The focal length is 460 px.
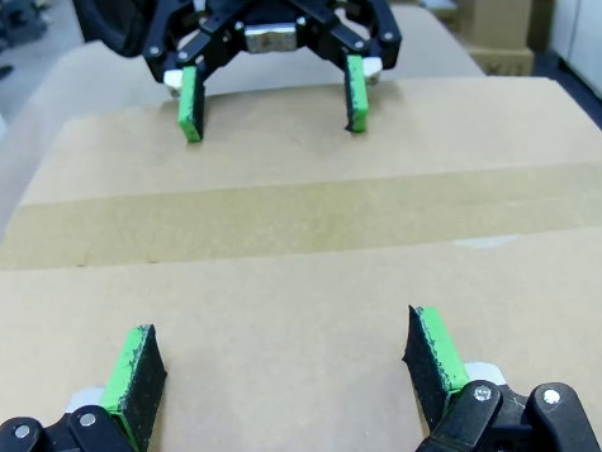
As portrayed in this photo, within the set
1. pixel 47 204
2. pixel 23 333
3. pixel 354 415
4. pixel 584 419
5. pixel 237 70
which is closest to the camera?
pixel 584 419

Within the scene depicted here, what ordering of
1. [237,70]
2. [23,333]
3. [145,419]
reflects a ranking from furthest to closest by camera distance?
[237,70] → [23,333] → [145,419]

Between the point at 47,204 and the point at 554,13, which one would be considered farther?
the point at 554,13

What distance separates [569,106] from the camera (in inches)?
10.28

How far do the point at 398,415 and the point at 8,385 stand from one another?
0.454ft

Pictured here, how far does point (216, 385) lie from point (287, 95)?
0.612 feet

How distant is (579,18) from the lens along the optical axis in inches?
79.22

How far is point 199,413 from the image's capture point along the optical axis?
0.137m

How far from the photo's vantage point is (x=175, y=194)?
0.214m

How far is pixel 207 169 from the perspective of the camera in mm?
227

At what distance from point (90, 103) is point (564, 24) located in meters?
2.620

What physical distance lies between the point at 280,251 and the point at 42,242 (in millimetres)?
112

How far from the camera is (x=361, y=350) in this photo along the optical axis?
15.2cm

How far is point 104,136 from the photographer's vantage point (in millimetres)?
257

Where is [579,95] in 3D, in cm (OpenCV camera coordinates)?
(152.5, -69.6, 212.8)

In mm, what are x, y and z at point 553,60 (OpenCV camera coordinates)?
(1543, -990, 2392)

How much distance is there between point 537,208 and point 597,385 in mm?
94

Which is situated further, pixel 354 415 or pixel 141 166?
pixel 141 166

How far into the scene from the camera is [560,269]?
0.171 meters

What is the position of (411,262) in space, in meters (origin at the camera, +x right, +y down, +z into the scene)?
(0.044, 0.014, 0.179)

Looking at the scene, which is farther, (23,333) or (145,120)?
(145,120)

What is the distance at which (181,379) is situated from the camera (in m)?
0.145

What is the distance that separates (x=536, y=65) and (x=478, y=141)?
2604 millimetres
